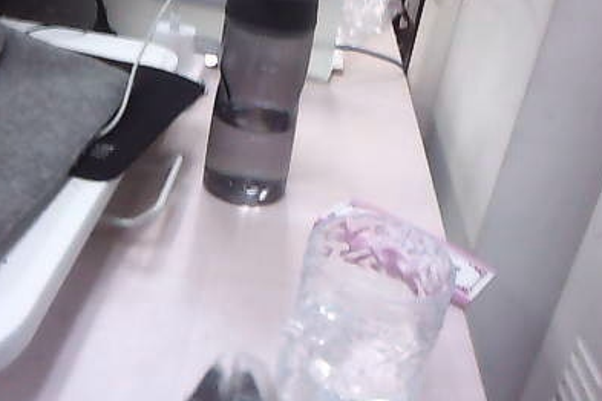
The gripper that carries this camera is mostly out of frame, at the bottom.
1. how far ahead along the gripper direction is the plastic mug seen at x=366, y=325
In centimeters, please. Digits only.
16.9
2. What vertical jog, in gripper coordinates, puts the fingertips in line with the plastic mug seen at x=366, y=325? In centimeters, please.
down 16.4
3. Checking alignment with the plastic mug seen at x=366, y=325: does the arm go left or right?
right
